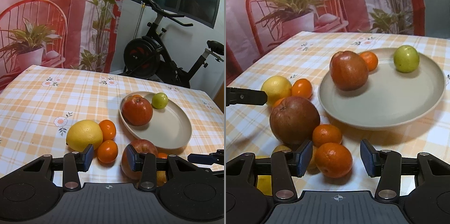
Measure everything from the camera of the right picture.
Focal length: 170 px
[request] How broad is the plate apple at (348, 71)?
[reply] 6.0 cm
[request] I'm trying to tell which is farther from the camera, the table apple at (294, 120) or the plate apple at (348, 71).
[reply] the plate apple
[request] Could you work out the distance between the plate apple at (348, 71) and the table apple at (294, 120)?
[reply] 10.9 cm
